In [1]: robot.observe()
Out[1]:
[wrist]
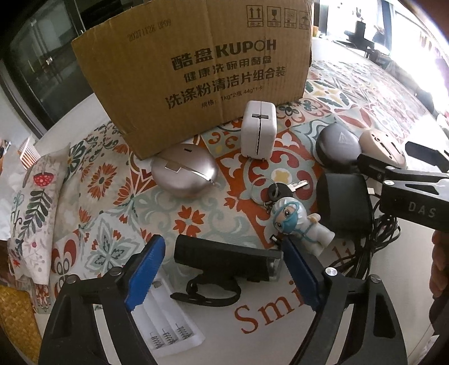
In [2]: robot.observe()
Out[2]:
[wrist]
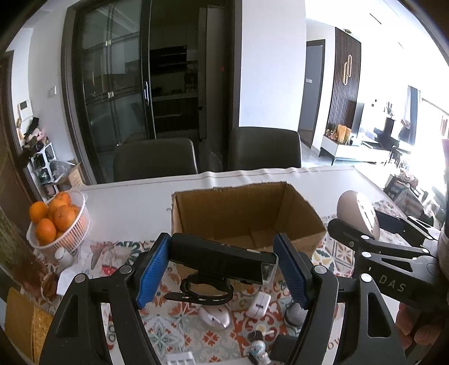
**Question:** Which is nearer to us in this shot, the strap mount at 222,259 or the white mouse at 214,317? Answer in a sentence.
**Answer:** Between the strap mount at 222,259 and the white mouse at 214,317, the one that comes first in depth is the strap mount.

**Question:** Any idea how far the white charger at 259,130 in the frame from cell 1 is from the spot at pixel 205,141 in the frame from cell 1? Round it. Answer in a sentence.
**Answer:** The actual distance between the white charger at 259,130 in the frame from cell 1 and the spot at pixel 205,141 in the frame from cell 1 is close to 3 inches.

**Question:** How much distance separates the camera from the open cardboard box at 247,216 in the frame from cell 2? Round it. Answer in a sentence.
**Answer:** The distance between the lens and the open cardboard box at 247,216 in the frame from cell 2 is 15 inches.

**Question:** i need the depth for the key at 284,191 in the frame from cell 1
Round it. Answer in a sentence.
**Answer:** The estimated depth of the key at 284,191 in the frame from cell 1 from the camera is 6 inches.

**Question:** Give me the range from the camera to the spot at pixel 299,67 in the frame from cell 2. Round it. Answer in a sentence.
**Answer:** The camera sees the spot at pixel 299,67 in the frame from cell 2 at a depth of 44 inches.

